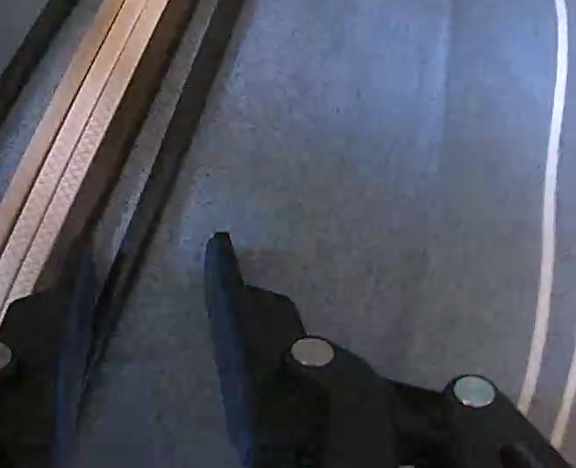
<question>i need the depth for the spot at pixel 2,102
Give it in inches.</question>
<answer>5.3 in</answer>
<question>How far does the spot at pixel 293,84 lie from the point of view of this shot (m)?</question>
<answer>0.149 m</answer>
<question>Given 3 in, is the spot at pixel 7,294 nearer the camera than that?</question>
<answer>no</answer>
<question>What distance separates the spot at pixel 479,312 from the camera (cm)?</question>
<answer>13.3 cm</answer>
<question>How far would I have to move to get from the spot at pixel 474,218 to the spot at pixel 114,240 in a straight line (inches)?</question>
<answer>3.7 in</answer>
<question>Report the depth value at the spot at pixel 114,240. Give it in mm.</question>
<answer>129 mm</answer>
